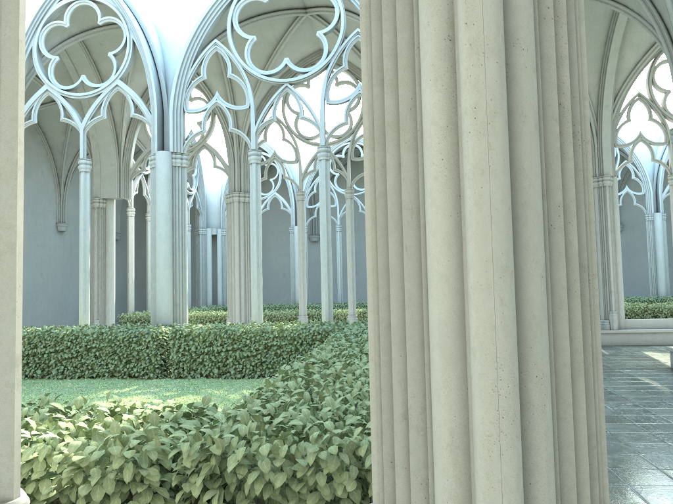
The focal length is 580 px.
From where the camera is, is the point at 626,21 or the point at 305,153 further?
the point at 305,153

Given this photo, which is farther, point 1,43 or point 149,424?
point 149,424

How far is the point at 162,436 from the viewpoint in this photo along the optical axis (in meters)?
2.36

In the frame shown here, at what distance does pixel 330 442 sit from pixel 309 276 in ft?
83.5

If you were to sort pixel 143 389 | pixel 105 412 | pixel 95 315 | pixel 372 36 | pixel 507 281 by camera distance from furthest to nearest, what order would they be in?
1. pixel 95 315
2. pixel 143 389
3. pixel 105 412
4. pixel 372 36
5. pixel 507 281

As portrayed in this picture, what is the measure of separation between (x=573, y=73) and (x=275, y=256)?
26.7 metres

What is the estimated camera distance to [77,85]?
11.1m

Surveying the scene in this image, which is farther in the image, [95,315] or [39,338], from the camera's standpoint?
[95,315]

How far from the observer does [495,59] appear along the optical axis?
156 cm

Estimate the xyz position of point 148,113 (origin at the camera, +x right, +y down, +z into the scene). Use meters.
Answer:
(-3.52, -2.60, 10.90)

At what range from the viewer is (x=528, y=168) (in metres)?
1.62

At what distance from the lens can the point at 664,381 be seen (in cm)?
864

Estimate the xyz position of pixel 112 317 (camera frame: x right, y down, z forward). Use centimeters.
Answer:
(-603, 176, 1565)

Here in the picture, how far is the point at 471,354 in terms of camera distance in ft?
5.10

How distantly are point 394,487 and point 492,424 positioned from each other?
45cm

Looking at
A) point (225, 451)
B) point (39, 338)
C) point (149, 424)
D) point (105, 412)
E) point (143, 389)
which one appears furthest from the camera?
point (39, 338)

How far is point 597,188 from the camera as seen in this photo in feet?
46.7

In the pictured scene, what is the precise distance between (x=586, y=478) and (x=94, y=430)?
200 cm

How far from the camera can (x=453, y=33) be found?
1662 millimetres

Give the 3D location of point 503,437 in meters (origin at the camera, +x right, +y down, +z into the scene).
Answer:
(0.43, 0.48, 1.49)

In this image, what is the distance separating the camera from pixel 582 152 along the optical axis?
5.85ft

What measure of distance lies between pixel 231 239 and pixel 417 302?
45.7 feet

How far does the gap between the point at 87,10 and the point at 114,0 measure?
1608 millimetres
